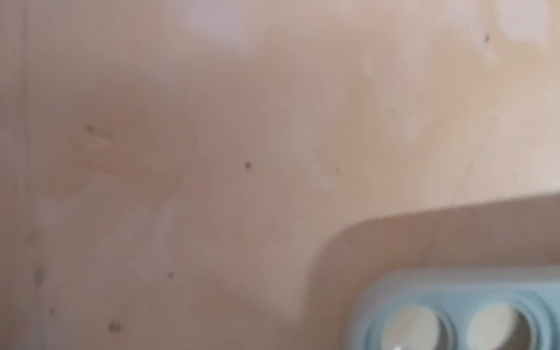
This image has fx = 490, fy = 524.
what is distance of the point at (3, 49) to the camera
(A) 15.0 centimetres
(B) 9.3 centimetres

B

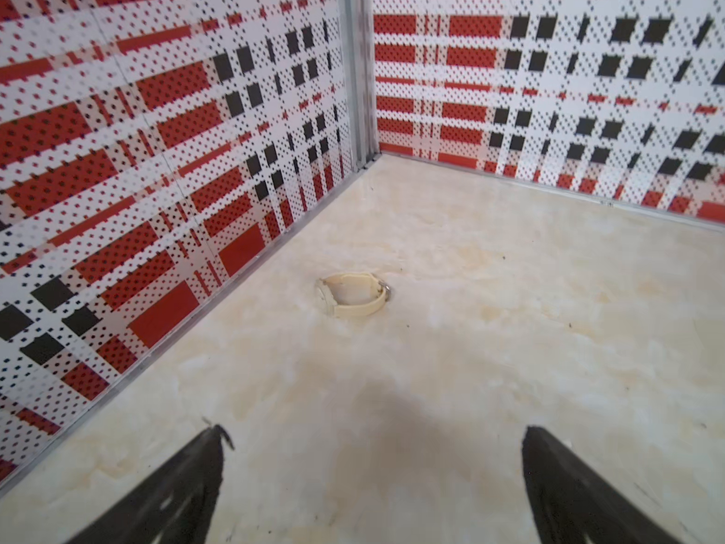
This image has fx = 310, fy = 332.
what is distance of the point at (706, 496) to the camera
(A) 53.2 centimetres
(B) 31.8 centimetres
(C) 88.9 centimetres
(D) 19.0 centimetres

D

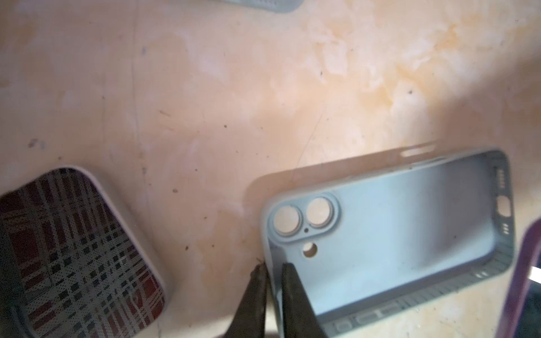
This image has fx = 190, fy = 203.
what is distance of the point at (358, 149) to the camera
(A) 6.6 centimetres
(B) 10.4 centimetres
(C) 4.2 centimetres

B

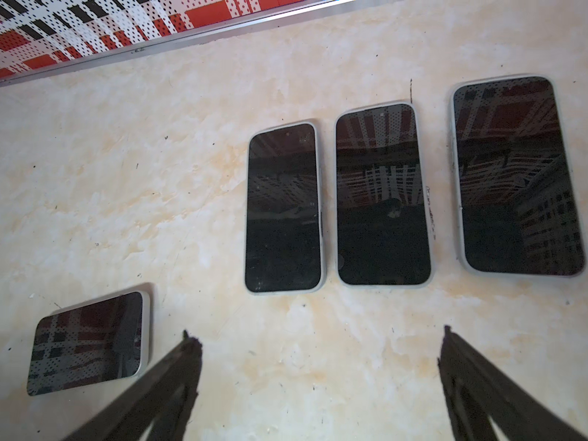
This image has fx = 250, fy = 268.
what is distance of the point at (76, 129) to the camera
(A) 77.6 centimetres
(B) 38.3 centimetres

B

